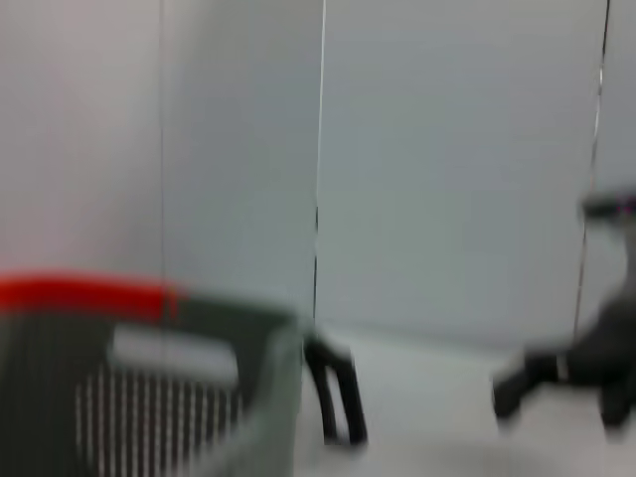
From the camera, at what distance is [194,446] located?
43.0 cm

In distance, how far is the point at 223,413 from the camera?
16.40 inches

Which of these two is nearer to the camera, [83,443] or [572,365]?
[572,365]

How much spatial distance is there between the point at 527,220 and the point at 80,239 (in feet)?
1.99

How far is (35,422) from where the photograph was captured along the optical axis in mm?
458

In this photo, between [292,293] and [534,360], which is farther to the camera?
[292,293]

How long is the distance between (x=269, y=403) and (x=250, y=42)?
0.53 m

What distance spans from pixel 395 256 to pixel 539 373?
1.735 ft

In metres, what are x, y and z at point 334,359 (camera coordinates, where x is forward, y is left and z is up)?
(0.535, -0.020, -0.103)

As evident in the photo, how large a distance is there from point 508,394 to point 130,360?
0.27 m

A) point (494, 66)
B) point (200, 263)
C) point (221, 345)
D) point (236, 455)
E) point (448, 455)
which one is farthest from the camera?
point (494, 66)

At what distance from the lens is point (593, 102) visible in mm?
803

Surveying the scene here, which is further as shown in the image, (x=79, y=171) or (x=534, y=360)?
(x=79, y=171)

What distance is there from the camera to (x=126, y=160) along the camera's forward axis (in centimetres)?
55.6

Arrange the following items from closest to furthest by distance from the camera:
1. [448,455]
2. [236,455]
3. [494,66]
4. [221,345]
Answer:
[236,455] → [221,345] → [448,455] → [494,66]

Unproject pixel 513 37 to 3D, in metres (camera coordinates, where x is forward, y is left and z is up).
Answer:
(0.824, -0.271, 0.278)

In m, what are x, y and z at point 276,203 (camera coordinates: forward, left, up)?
(0.834, 0.049, 0.055)

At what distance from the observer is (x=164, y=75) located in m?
0.59

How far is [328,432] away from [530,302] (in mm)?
451

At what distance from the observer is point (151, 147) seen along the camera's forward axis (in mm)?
586

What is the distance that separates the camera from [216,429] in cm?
42.1

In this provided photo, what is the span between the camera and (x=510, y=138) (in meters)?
0.85

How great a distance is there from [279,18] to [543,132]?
1.263 feet
